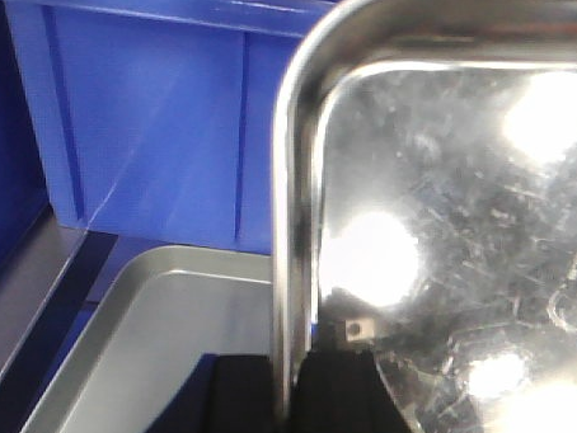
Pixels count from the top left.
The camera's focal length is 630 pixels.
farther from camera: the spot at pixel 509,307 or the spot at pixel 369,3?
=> It's the spot at pixel 509,307.
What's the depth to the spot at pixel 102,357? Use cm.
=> The depth is 35.4 centimetres.
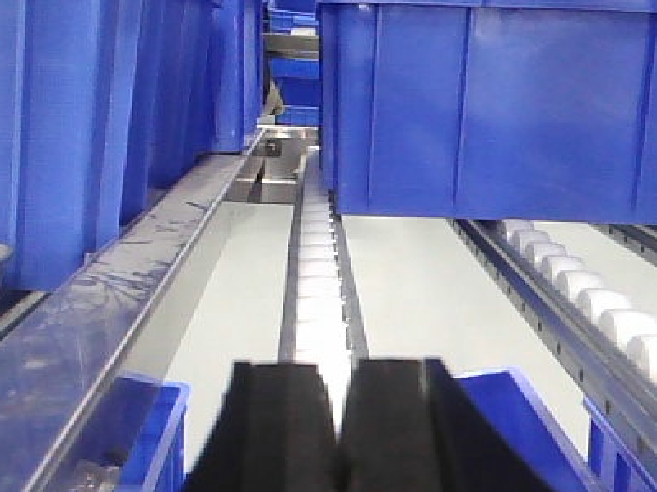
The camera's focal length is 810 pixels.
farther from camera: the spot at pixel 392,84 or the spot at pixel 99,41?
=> It's the spot at pixel 392,84.
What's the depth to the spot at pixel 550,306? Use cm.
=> The depth is 48.6 centimetres.
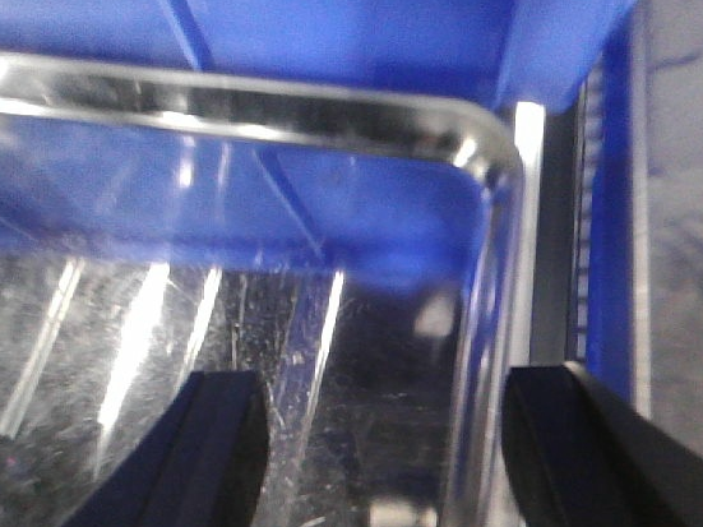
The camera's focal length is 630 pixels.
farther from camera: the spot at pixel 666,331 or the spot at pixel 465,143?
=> It's the spot at pixel 465,143.
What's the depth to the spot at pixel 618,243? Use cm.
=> The depth is 18.4 centimetres.
